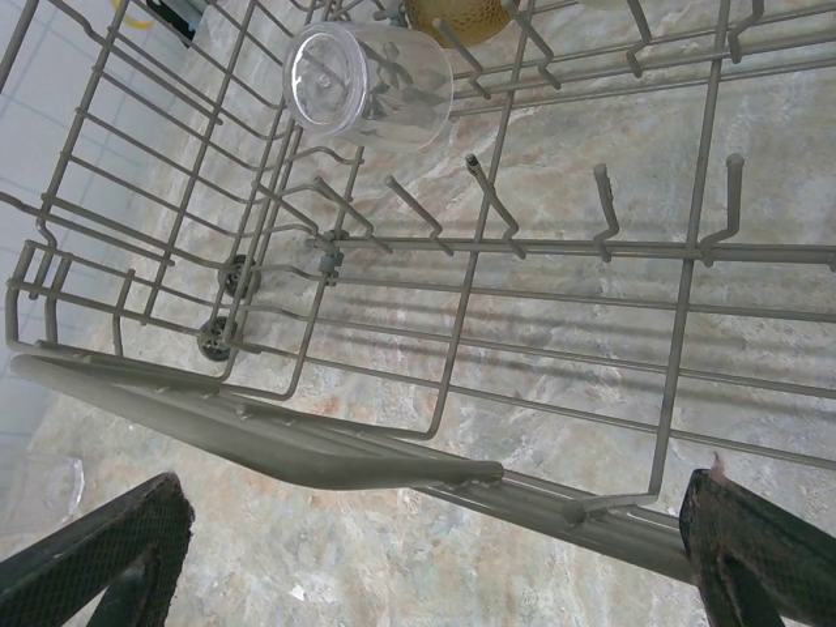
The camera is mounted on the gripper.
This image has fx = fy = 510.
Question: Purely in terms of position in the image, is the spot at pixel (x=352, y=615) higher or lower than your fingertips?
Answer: In the image, the spot at pixel (x=352, y=615) appears lower than the fingertips.

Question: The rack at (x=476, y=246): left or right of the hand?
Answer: Right!

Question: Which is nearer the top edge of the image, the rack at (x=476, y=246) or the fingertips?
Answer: The rack at (x=476, y=246) is nearer the top of the image than the fingertips.

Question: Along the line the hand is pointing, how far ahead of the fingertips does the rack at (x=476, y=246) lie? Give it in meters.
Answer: 0.204 m along the approach axis.

